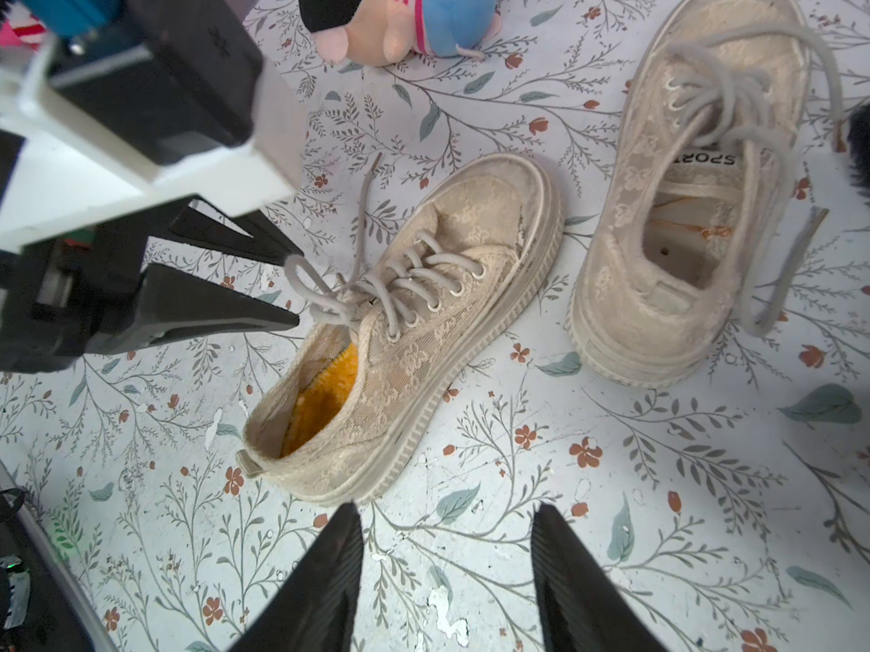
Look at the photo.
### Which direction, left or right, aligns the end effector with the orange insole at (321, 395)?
left

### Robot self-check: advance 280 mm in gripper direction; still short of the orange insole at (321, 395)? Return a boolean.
false

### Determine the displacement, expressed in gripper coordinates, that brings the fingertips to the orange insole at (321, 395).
77 mm to the left, 49 mm down, 116 mm forward

